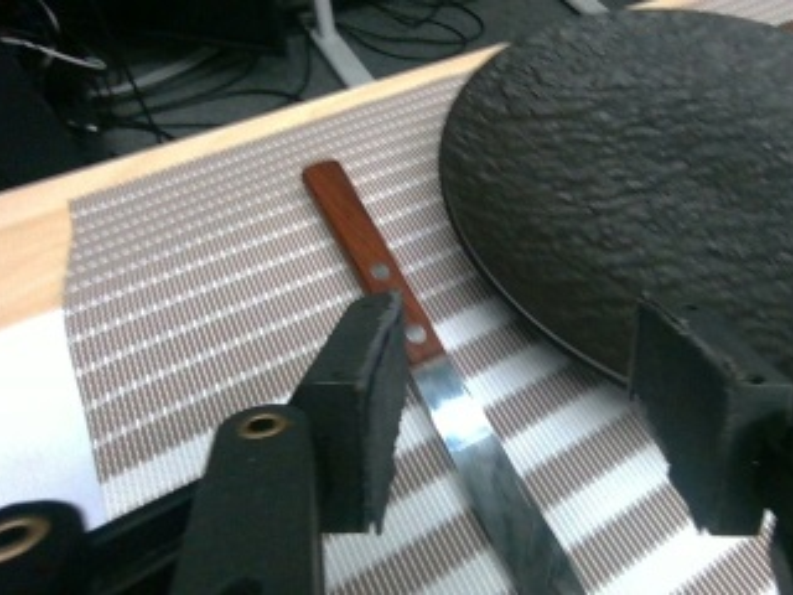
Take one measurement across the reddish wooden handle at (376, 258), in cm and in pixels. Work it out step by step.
Physical span ~ 1.5 cm
Edges: (354, 271), (391, 251)
Span in the image = sqrt((391 - 354)**2 + (271 - 251)**2) = 42 px
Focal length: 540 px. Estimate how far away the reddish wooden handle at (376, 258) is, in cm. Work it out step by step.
Distance = focal length * physical span / span in the image = 540 * 1.5 / 42 = 19.3 cm
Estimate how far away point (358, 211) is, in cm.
19.7
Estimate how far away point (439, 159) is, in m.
0.190
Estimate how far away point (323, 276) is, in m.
0.188
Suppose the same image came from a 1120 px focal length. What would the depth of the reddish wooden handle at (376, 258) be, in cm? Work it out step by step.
Distance = focal length * physical span / span in the image = 1120 * 1.5 / 42 = 40.0 cm
